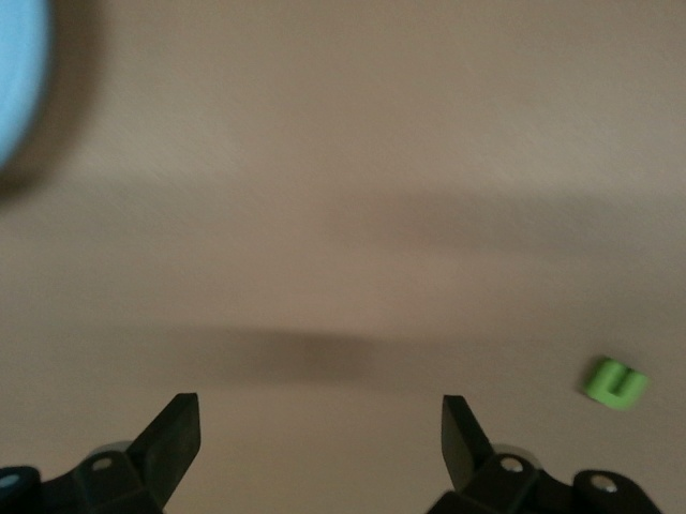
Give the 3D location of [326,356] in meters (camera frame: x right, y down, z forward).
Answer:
(-0.011, 0.052, 0.229)

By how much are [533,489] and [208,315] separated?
0.176 meters

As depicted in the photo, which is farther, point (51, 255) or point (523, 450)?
point (523, 450)

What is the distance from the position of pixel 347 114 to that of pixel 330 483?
0.207 m

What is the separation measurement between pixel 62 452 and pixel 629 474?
0.331 meters

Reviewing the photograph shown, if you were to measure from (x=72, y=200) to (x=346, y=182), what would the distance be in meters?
0.142

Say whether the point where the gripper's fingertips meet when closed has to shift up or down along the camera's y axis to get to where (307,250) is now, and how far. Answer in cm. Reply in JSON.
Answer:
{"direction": "up", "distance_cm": 6.8}

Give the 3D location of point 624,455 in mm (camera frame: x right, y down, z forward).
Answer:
(162, 113, 239)

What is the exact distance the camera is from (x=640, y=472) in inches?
9.50

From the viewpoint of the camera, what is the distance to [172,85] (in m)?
0.203

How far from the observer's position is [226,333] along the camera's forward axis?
22.6cm

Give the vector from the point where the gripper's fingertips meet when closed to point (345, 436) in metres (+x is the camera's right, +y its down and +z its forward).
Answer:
(0.010, 0.038, 0.073)

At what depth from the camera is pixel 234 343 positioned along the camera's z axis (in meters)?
0.227

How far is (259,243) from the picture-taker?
21.7cm

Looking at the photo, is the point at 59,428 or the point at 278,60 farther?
the point at 59,428

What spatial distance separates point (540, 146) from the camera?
209mm

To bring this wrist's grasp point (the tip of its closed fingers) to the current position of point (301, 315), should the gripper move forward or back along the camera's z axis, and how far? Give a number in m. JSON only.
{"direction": "forward", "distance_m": 0.060}

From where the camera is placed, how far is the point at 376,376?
23.1 cm

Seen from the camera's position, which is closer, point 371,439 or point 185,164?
point 185,164

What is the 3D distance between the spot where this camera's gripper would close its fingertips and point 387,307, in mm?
77

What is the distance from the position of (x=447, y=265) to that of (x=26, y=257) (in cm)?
22.3

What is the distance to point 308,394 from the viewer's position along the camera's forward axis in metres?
0.233

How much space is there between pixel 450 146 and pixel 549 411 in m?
0.159

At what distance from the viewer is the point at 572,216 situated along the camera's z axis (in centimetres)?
21.5

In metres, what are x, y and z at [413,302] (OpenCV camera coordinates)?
(0.036, 0.022, 0.223)
